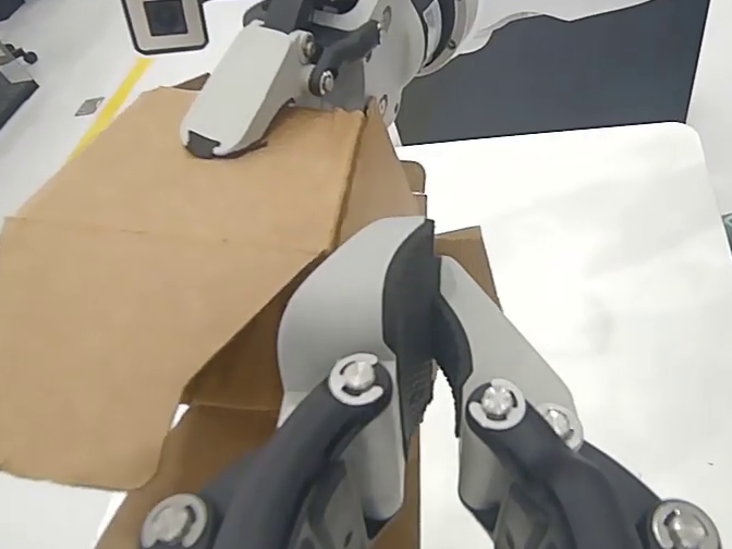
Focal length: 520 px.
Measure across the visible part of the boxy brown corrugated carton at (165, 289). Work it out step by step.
Physical span ≈ 12.4 cm
Edge pixels: (28, 476), (298, 110)
Apparent span = √((298 - 28)² + (476 - 110)²) = 455 px
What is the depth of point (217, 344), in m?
0.115
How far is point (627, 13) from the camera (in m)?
1.072
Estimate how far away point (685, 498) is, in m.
0.395
